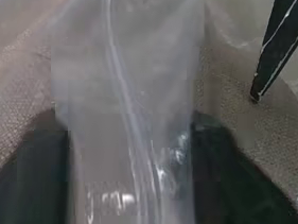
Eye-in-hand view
What's the distance to the spot at pixel (6, 216) from the camera position, in cm? Leave out the unit.
6.3

From the camera, how far is the spot at pixel (52, 182), in cm? Leave out the unit.
6.9

How far away from the viewer does the spot at pixel (173, 178) sit, in cm? Leave out the unit.
8.5

Compute the depth of the spot at pixel (283, 107) in camera coordinates. Give it in cm. Leave out the unit.
14.4

